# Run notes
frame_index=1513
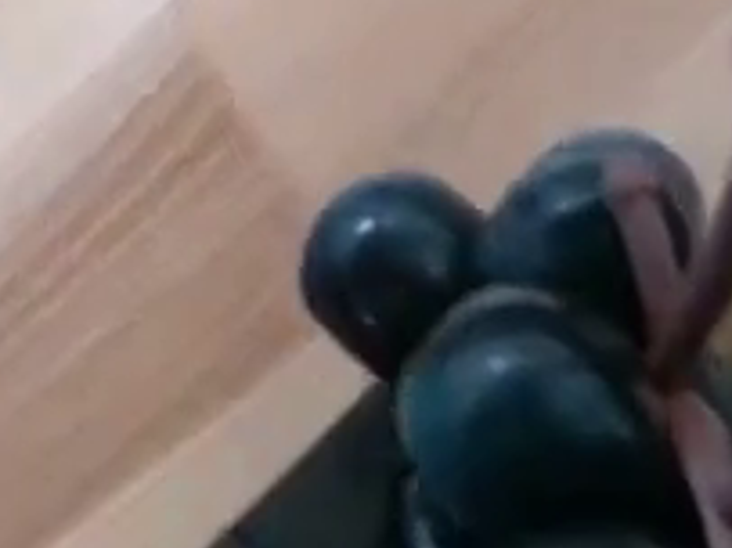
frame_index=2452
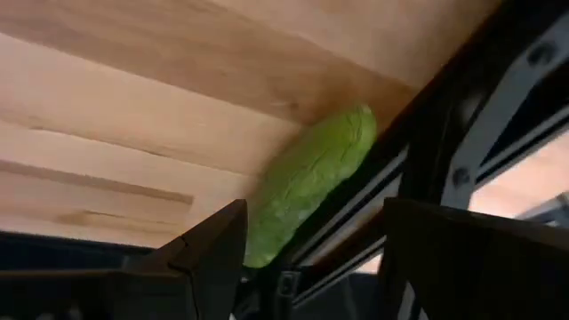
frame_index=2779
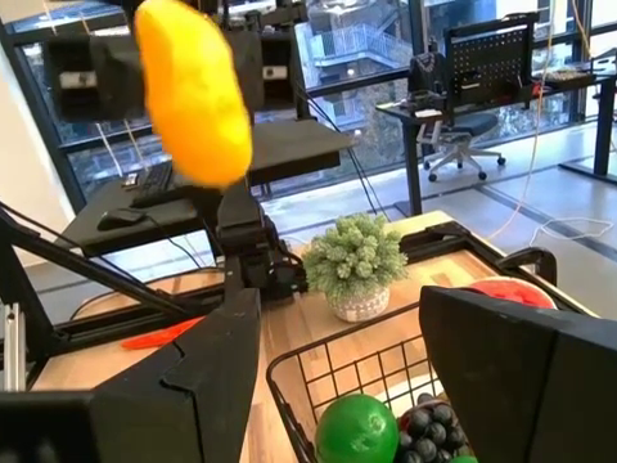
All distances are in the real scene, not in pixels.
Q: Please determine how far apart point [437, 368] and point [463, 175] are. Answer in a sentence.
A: As the crow flies, point [437, 368] to point [463, 175] is 390.0 centimeters.
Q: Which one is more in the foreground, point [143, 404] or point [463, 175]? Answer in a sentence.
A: For point [143, 404] versus point [463, 175], closer to the camera is point [143, 404].
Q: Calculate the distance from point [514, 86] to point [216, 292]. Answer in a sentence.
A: The straight-line distance between point [514, 86] and point [216, 292] is 228.5 centimeters.
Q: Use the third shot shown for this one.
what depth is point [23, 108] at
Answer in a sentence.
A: The image puts point [23, 108] at a depth of 317.7 centimeters.
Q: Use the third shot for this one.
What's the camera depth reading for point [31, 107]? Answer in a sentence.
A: From where the picture was taken, point [31, 107] is about 321.2 centimeters away.
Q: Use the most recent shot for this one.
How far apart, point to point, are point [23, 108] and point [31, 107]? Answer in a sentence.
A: Point [31, 107] lies at a distance from point [23, 108] of about 5.5 centimeters.
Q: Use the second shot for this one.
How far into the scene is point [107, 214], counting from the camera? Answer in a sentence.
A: The depth of point [107, 214] is 22.0 centimeters.
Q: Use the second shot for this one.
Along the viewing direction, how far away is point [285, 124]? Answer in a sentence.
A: Relative to the camera, point [285, 124] sits at a depth of 15.5 centimeters.
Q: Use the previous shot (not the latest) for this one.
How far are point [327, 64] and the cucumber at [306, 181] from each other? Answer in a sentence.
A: From point [327, 64] to the cucumber at [306, 181] it is 6.0 centimeters.
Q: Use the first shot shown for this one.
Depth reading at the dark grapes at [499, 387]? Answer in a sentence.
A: The estimated depth of the dark grapes at [499, 387] from the camera is 7.7 centimeters.
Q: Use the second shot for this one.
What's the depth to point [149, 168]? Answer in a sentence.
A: Looking through the camera, point [149, 168] is about 18.0 centimeters away.
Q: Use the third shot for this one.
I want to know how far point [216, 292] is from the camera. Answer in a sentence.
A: Point [216, 292] has a depth from the camera of 71.7 centimeters.
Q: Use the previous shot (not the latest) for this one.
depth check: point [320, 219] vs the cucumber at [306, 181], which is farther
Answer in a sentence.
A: Of point [320, 219] and the cucumber at [306, 181], the more distant from the viewpoint is point [320, 219].
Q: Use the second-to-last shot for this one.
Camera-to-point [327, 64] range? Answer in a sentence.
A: Along the camera's viewing axis, point [327, 64] is 12.9 centimeters out.
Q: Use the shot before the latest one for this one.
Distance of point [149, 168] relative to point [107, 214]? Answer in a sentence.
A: The segment joining point [107, 214] and point [149, 168] has a length of 7.6 centimeters.
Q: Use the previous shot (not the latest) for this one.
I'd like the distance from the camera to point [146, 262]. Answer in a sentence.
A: Point [146, 262] sits 6.1 centimeters from the camera.
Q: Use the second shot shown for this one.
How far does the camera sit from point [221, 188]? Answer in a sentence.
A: The camera's distance to point [221, 188] comes out to 19.7 centimeters.
